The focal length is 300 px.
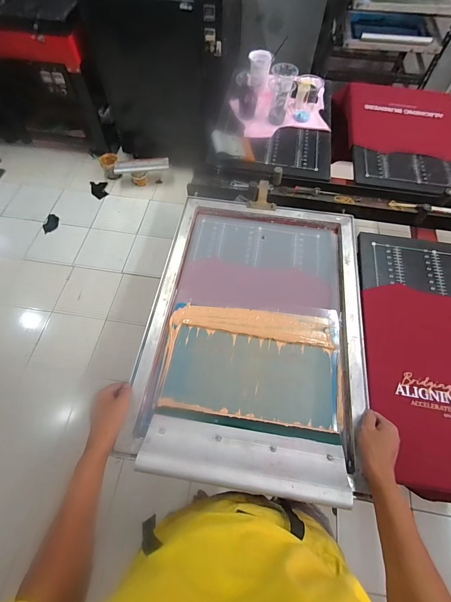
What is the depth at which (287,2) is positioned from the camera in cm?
182.3

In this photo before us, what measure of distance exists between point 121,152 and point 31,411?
1.67 meters

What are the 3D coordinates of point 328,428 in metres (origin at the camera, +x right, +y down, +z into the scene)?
(0.197, 0.243, 0.574)

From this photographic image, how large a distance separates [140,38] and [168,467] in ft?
6.66

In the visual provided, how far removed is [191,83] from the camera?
1.72 m

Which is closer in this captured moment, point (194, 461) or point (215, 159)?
point (194, 461)

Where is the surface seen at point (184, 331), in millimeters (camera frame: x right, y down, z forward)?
(-91, 68, 670)

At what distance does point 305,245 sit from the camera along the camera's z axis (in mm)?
796

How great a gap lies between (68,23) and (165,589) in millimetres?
2075

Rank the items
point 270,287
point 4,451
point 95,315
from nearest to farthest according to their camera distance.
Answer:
point 270,287
point 4,451
point 95,315

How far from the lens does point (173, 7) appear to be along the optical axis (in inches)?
57.21

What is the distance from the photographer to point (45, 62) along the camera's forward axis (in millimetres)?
1561

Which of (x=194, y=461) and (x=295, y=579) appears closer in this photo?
(x=295, y=579)

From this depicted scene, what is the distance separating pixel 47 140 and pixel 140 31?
38.36 inches

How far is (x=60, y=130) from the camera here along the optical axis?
79.38 inches

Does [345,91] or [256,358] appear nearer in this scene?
[256,358]

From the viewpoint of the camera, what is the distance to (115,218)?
6.226 ft

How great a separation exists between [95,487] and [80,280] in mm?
1380

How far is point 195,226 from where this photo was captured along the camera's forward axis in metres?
0.82

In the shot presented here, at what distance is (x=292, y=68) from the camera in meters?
1.00

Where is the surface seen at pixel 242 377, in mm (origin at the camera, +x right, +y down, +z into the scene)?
(35, 158, 624)

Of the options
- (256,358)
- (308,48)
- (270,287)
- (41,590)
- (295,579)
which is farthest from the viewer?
(308,48)

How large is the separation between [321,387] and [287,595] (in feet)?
1.26
